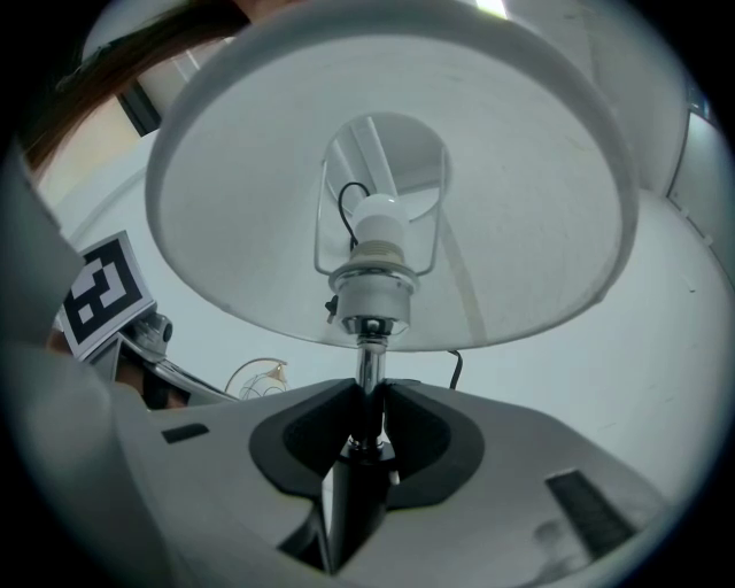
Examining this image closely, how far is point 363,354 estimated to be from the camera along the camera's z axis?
0.100 meters

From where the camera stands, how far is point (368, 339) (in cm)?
10.2

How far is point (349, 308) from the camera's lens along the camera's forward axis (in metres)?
0.101

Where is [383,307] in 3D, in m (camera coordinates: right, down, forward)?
(0.008, 0.008, 0.098)

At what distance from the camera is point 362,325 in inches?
3.94

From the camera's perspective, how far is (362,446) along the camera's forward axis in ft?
0.286

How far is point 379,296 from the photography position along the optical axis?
9.9 cm

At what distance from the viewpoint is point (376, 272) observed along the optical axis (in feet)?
0.331

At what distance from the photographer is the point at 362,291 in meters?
0.100

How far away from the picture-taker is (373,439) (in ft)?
0.290
